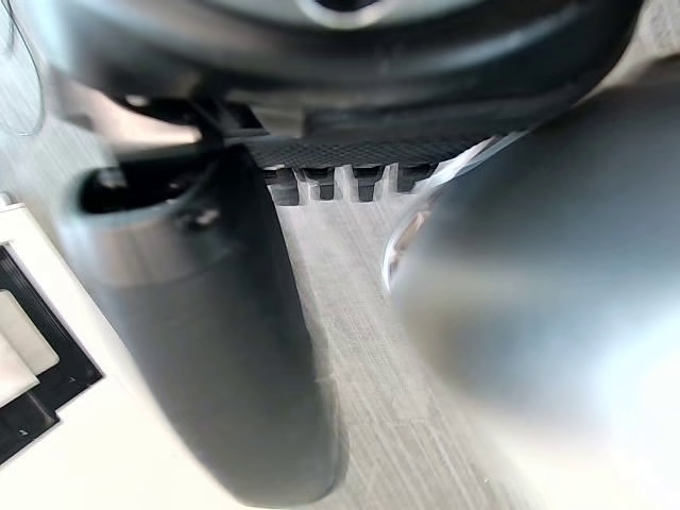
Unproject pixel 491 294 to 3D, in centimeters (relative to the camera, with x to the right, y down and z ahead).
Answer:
(4.4, 1.0, 9.6)

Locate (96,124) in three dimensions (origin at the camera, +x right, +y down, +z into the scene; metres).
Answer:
(-0.034, -0.019, 0.043)

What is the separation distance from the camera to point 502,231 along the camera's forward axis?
0.311 feet

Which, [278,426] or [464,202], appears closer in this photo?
[278,426]

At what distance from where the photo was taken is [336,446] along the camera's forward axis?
0.081m

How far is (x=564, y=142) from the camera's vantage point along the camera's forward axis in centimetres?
8.8

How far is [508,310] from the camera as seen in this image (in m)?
0.094

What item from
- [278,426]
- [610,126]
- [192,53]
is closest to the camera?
[192,53]

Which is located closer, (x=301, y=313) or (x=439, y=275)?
(x=301, y=313)

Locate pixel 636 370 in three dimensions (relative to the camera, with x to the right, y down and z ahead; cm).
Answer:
(7.5, 2.8, 8.1)

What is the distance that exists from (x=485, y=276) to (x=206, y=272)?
0.265ft

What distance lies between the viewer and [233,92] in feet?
0.145

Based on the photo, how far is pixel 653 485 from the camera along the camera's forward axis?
0.084m

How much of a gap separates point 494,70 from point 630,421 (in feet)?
0.320

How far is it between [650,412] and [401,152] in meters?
0.093

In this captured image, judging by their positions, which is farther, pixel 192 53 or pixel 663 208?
pixel 663 208

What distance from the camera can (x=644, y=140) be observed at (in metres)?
0.079

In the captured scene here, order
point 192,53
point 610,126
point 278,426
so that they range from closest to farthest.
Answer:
1. point 192,53
2. point 278,426
3. point 610,126

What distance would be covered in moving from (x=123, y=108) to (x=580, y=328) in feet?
0.363

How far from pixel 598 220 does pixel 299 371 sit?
85mm

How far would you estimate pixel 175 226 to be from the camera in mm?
42

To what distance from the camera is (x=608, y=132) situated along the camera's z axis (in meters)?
0.083

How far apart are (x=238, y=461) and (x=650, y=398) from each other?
0.332ft
